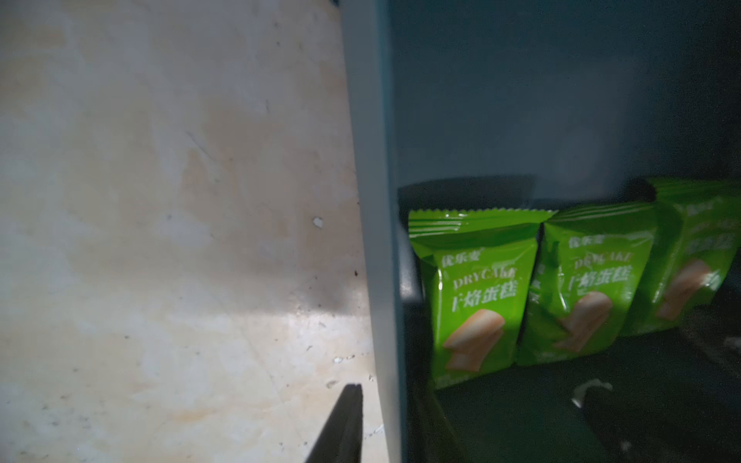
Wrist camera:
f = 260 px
Which direction and how far sideways to align the fingertips with the green cookie packet @ column 598, row 240? Tell me briefly.
Probably 82 millimetres to the right.
What vertical offset, in the gripper frame, lies between the green cookie packet @ column 598, row 240 and the gripper's approach axis? Tell me briefly.
Estimate: 45 millimetres up.
how far forward must the claw go to be level with the green cookie packet @ column 598, row 240
Tell me briefly.
21 millimetres along the approach axis.
